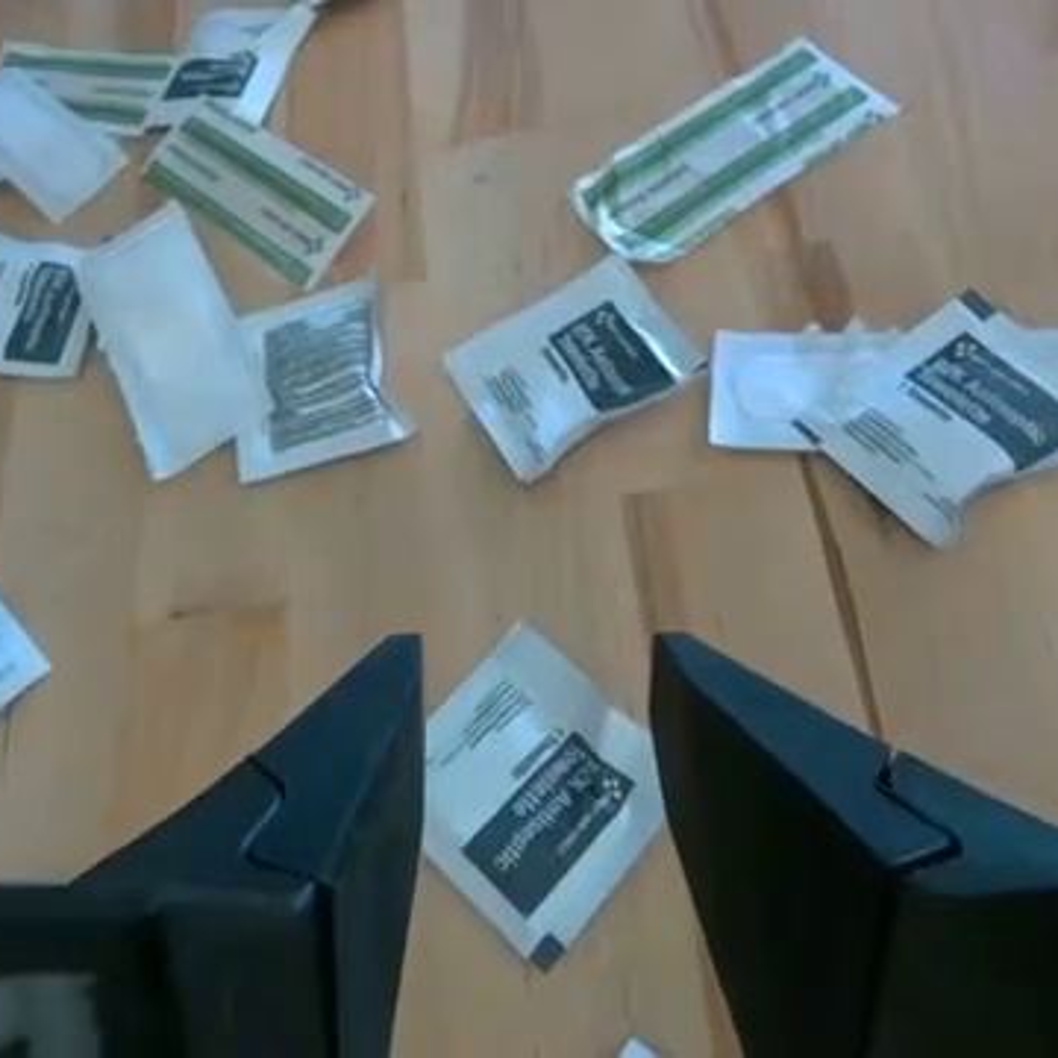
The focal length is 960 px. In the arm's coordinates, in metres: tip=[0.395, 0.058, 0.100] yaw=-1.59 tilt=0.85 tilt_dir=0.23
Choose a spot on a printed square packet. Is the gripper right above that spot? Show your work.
Printed square packet: pixel (536, 809)
Where the gripper would land: (656, 830)
Offset right in the picture ≈ -0.026 m
Offset up in the picture ≈ 0.005 m
Picture right, in the arm's axes = (cos(yaw), sin(yaw)) = (cos(-1.59), sin(-1.59)) = (-0.019, -1.000)
Picture up, in the arm's axes = (-sin(yaw), cos(yaw)) = (1.000, -0.019)
Move = offset right × picture right + offset up × picture up = -0.026 × (-0.019, -1.000) + 0.005 × (1.000, -0.019) = (0.005, 0.026) m
Goal = tip + move = (0.395, 0.058) + (0.005, 0.026) = (0.400, 0.084) m
Length of the move = √(0.005² + 0.026²) = 0.026 m
Lined up (within 0.02 m)? 0.026 ≥ 0.02, so no
